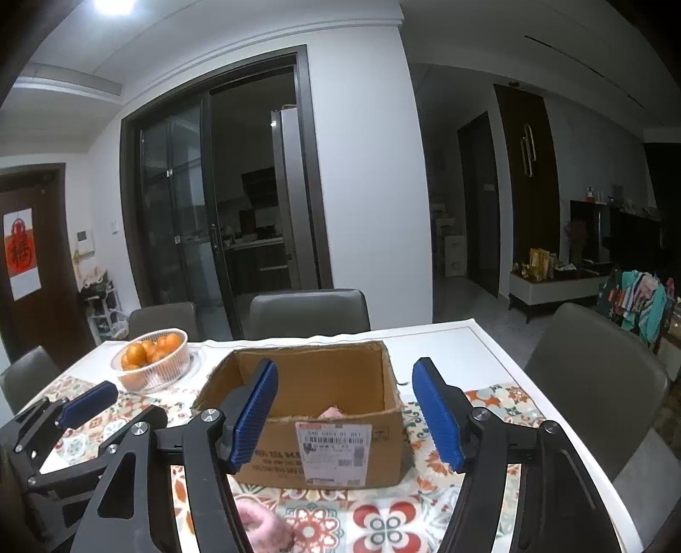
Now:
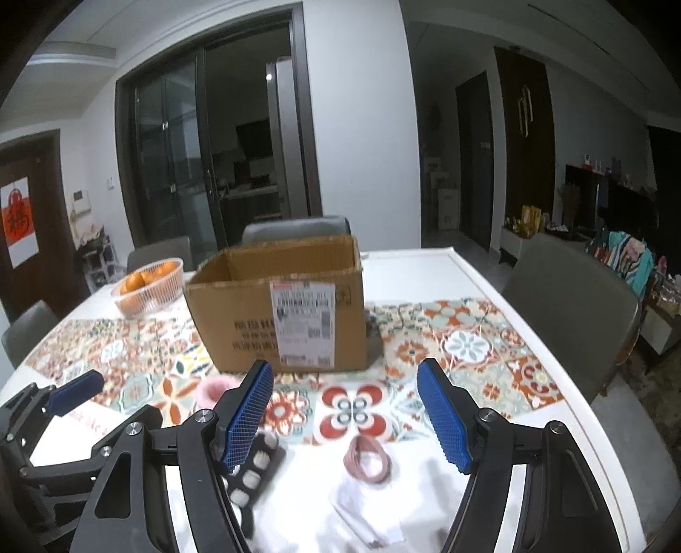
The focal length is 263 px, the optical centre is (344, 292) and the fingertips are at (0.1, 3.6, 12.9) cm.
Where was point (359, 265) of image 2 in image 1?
[399, 401]
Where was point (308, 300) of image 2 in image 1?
[340, 438]
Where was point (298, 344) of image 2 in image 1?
[326, 471]
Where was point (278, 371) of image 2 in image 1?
[303, 489]
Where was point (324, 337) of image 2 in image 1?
[356, 465]
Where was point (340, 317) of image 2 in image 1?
[375, 450]
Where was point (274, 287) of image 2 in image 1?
[301, 426]
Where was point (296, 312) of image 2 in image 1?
[325, 447]
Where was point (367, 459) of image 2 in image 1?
out of view
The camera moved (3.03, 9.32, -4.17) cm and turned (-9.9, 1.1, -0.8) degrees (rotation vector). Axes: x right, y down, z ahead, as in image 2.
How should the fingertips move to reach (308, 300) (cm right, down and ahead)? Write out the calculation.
Same point in image 1: (340, 438)
Lens distortion: too large to triangulate
Depth ≈ 29.4 cm
Right of the camera = (x - centre x) * depth / focal length = (308 - 344) * 29.4 / 263 = -4.0 cm
Down from the camera = (y - centre y) * depth / focal length = (300 - 292) * 29.4 / 263 = 0.9 cm
Offset = (right, down, depth) - fingertips = (-4.0, 0.9, 29.4) - (0.1, 3.6, 12.9) = (-4.1, -2.7, 16.5) cm
Between the fingers? no
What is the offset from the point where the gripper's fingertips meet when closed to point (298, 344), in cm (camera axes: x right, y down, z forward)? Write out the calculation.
Same point in image 1: (326, 471)
Lens distortion: too large to triangulate
Depth ≈ 32.6 cm
Right of the camera ≈ -5.9 cm
Down from the camera ≈ 6.6 cm
Offset = (right, down, depth) - fingertips = (-5.9, 6.6, 32.6) - (0.1, 3.6, 12.9) = (-6.0, 3.0, 19.7) cm
Between the fingers? no
